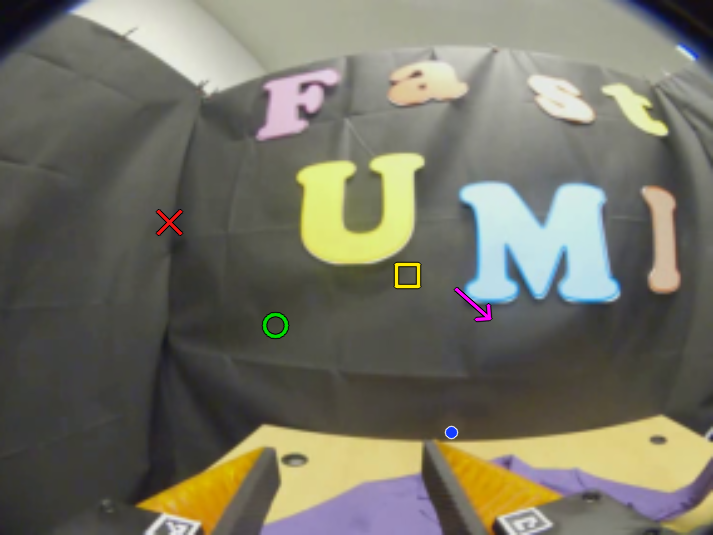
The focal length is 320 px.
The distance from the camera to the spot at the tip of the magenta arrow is 675mm.
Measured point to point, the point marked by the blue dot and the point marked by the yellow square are 467mm apart.
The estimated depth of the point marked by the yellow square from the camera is 763mm.
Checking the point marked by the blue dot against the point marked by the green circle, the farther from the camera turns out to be the point marked by the green circle.
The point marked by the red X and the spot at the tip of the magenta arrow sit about 1188mm from each other.
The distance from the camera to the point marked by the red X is 1088mm.
